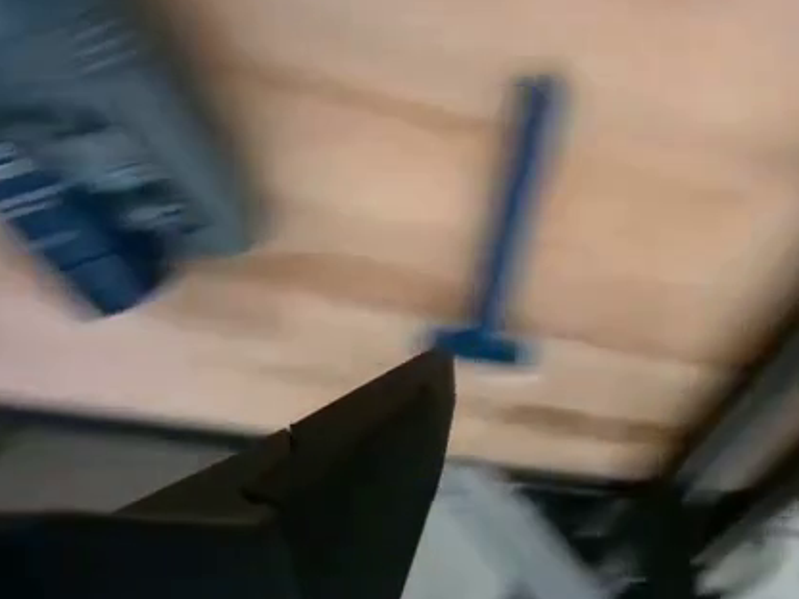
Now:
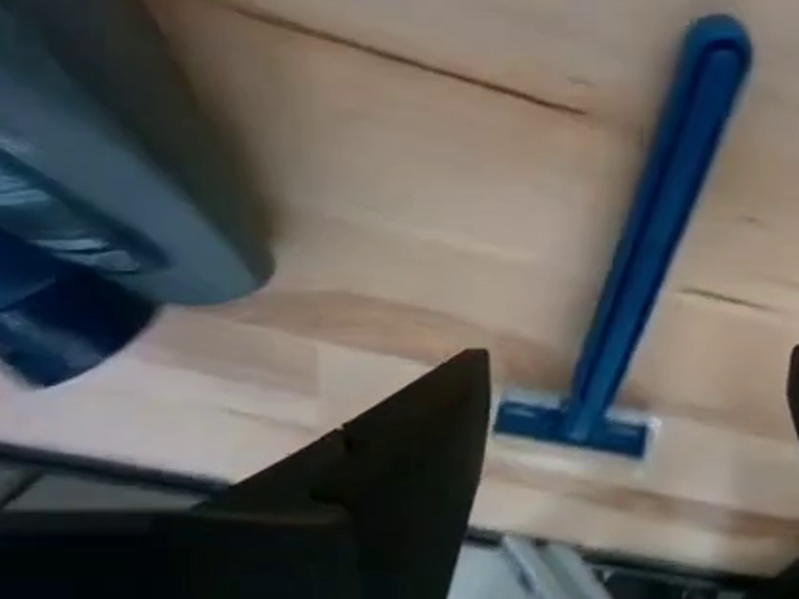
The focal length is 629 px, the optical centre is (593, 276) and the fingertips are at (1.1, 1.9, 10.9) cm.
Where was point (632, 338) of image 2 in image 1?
[513, 272]
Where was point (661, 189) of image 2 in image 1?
[522, 181]
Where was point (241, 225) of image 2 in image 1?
[249, 203]
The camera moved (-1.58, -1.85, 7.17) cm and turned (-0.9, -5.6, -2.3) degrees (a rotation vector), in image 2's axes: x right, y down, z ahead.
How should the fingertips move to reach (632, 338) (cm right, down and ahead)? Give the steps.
Same point in image 1: (513, 272)
Lens distortion: small
Corrected for the turn = (513, 272) rotated by (0.9, 5.6, 2.3) degrees = (575, 260)
Parallax in y = 260 - 338 = -78 px
Pixels from centre = 260 - 276 = -16 px
Depth = (focal length * move down - pixels from centre * move ahead) / parallax = (629 * (-1.85) - (-16) * 7.17) / (-78) = (-1163.65 - (-114.72)) / (-78) = -1048.93 / (-78) = 13.4 cm
Right of the camera = (x - centre x) * depth / focal length = (632 - 593) * 13.4 / 629 = 0.8 cm
Down from the camera = (y - centre y) * depth / focal length = (338 - 276) * 13.4 / 629 = 1.3 cm
Offset = (right, down, depth) - fingertips = (0.8, 1.3, 13.4) - (1.1, 1.9, 10.9) = (-0.3, -0.6, 2.5) cm
If I closed now, would that point be between the fingertips? no
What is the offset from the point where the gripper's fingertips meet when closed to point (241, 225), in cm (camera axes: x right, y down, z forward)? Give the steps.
Same point in image 1: (249, 203)
Lens distortion: small
Corrected for the turn = (249, 203) rotated by (0.9, 5.6, 2.3) degrees = (328, 185)
Parallax in x = 328 - 241 = 87 px
Pixels from centre = 328 - 593 = -265 px
Depth = (focal length * move right - pixels from centre * move ahead) / parallax = (629 * (-1.58) - (-265) * 7.17) / 87 = (-993.82 - (-1900.05)) / 87 = 906.23 / 87 = 10.4 cm
Right of the camera = (x - centre x) * depth / focal length = (241 - 593) * 10.4 / 629 = -5.8 cm
Down from the camera = (y - centre y) * depth / focal length = (225 - 276) * 10.4 / 629 = -0.8 cm
Offset = (right, down, depth) - fingertips = (-5.8, -0.8, 10.4) - (1.1, 1.9, 10.9) = (-6.9, -2.7, -0.5) cm
If I closed now, would that point be between the fingertips? no
